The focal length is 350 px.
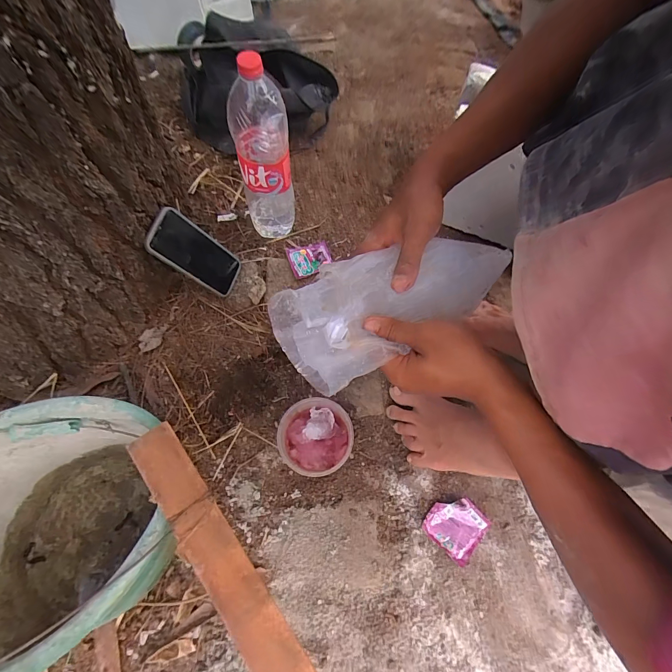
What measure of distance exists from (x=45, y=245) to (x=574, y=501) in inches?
23.22

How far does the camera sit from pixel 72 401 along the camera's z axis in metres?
0.36

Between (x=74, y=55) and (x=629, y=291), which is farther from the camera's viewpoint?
(x=74, y=55)

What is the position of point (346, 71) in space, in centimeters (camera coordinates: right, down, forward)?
(3.1, -79.5, 105.7)

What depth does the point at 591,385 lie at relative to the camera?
0.688 ft

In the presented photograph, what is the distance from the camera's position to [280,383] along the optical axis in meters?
0.57

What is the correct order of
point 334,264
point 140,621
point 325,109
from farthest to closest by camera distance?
point 325,109, point 140,621, point 334,264

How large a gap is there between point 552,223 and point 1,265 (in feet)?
1.83

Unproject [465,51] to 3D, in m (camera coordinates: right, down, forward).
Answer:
(0.418, -0.920, 1.140)

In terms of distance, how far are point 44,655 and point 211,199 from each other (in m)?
0.77

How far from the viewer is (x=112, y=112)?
0.42m

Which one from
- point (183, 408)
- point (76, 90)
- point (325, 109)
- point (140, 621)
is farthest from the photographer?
point (325, 109)

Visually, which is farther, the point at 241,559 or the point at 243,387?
the point at 243,387

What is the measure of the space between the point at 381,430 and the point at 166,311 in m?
0.46

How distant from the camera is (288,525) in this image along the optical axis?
48.2 centimetres

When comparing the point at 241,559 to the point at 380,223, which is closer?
the point at 241,559

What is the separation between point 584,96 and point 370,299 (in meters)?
0.24

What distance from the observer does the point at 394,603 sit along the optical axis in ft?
1.48

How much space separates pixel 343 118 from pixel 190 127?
39.2 centimetres

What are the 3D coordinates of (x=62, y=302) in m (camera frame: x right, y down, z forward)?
(-0.380, -0.046, 0.489)

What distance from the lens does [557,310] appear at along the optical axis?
0.21m

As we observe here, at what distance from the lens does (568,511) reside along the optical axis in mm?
248

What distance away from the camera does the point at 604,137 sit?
194mm
